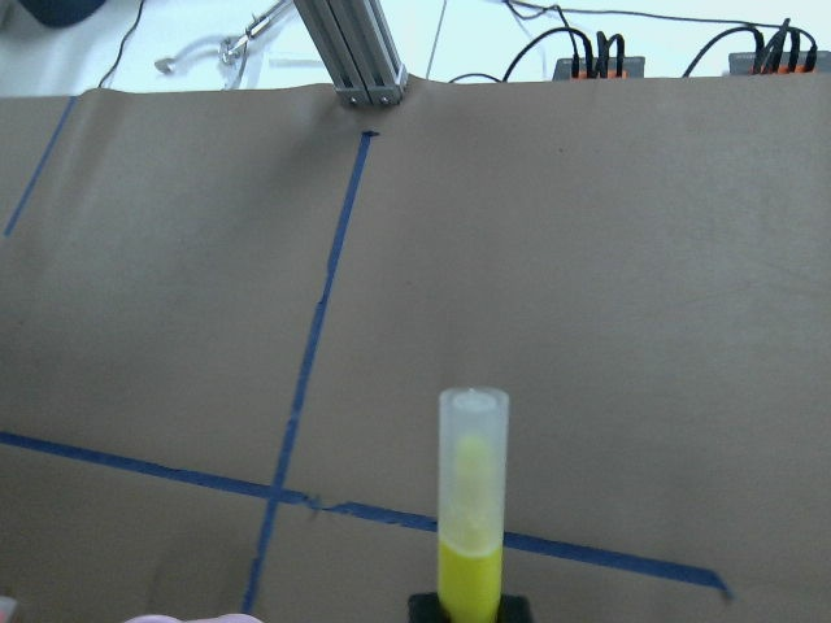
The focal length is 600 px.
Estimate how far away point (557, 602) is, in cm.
38.2
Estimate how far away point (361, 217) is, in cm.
54.1
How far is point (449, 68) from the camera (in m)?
0.72
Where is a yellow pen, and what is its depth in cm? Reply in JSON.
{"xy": [471, 414], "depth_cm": 13.1}
